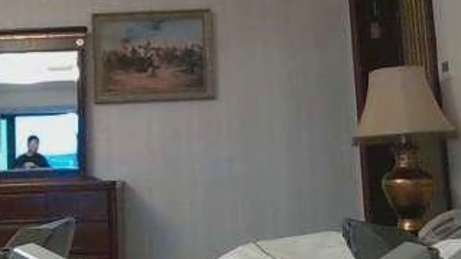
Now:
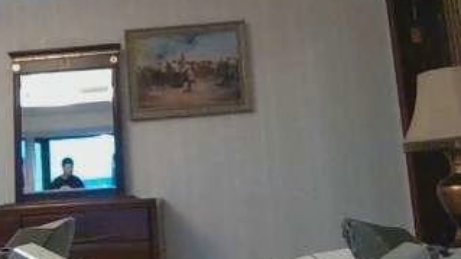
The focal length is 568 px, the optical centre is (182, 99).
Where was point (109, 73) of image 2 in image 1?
[74, 55]
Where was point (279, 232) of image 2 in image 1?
[235, 216]
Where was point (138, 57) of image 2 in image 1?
[103, 40]
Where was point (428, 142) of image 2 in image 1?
[376, 137]
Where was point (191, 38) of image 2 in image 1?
[157, 24]
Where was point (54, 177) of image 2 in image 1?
[18, 154]
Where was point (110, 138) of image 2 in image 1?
[75, 117]
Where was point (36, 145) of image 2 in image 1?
[2, 121]
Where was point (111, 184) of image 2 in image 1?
[74, 165]
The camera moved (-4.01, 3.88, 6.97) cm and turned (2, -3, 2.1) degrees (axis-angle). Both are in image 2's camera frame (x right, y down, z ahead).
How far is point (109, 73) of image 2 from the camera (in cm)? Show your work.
Same point in image 1: (74, 55)
Lens distortion: small
With the camera's turn undone = (74, 55) rotated by (-2, 3, -2.1) degrees = (104, 79)
Disparity in y = 79 - 73 = 6 px, too small to triangulate
Depth by eye ≈ 368.3 cm
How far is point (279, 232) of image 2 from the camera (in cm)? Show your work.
Same point in image 1: (235, 216)
Lens distortion: small
With the camera's turn undone = (235, 216) rotated by (-2, 3, -2.1) degrees = (270, 235)
Disparity in x = 270 - 279 = -9 px, too small to triangulate
Depth by eye ≈ 350.8 cm
